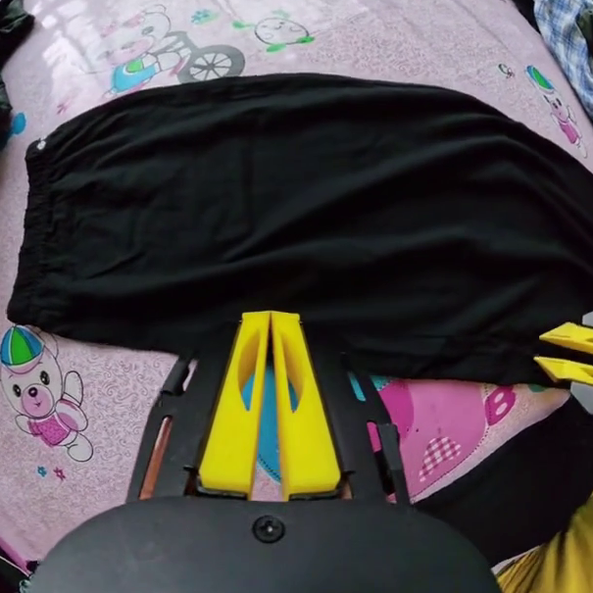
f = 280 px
Estimate the distance from the camera to pixel 385,345. Answer in centimeters. Just the number.
22.5
If you stretched a string from pixel 58,462 straight to pixel 196,191, how long would it be? Answer in centimeters. Just the number.
32.3
How far is pixel 225,217 from where the picture was taken? Answer in centimeters. Just the number.
20.7
From this vantage point, how far off is pixel 196,191? Answer in centimeters. Just the number.
20.4
What's the straight distance from pixel 98,483 over to pixel 236,110? Answer in centimeters. Just the number.
39.2
